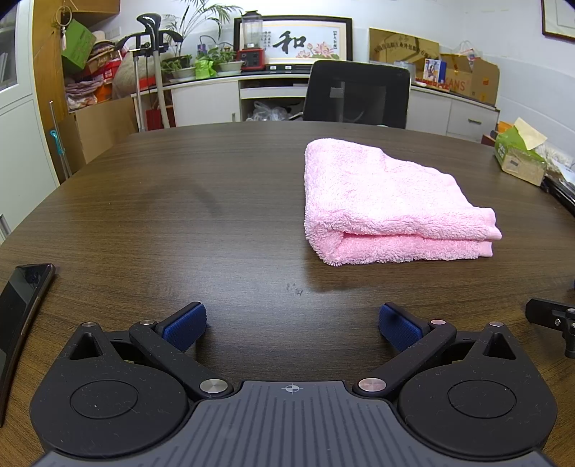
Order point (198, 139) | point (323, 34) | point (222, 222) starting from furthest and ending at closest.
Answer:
1. point (323, 34)
2. point (198, 139)
3. point (222, 222)

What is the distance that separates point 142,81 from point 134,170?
1.39m

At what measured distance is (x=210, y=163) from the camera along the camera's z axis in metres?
0.33

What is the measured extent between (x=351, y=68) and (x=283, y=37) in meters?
0.97

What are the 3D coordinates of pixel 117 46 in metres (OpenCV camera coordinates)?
(-0.847, -0.941, 0.800)

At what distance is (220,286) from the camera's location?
0.551 ft

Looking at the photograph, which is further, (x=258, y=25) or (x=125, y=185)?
(x=258, y=25)

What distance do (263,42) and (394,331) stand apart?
2.01 metres

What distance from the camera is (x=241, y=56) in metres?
1.35

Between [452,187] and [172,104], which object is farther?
[172,104]

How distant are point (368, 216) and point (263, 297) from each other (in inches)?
3.42

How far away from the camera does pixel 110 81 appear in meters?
1.28

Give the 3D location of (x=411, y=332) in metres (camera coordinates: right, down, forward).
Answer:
(0.049, 0.038, 0.101)

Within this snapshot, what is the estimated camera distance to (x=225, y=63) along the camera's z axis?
4.188 ft

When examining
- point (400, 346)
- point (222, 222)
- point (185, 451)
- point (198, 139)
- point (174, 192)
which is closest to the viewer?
point (185, 451)

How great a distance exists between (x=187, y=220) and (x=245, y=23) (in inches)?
69.40

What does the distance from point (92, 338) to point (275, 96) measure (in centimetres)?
148.3

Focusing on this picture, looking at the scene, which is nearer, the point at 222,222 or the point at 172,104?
the point at 222,222

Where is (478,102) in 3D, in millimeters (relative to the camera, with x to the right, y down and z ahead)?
(1138, -878, 1204)

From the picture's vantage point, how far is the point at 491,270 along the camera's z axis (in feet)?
0.58

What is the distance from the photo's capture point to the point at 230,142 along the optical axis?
400 mm

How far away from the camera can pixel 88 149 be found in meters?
1.01

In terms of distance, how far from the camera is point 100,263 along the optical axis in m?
0.18
